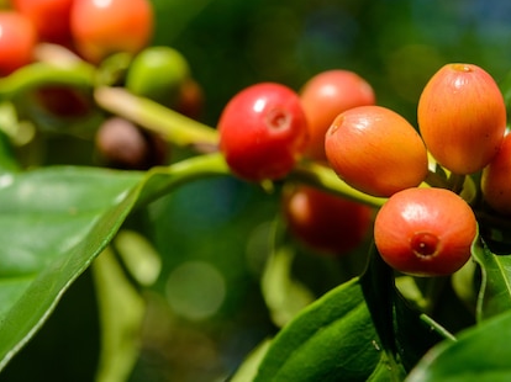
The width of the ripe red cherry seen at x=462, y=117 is 1.2 centimetres.
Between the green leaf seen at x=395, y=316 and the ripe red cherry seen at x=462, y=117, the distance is 3.1 centimetres.
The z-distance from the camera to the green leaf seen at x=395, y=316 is 18.9 centimetres.
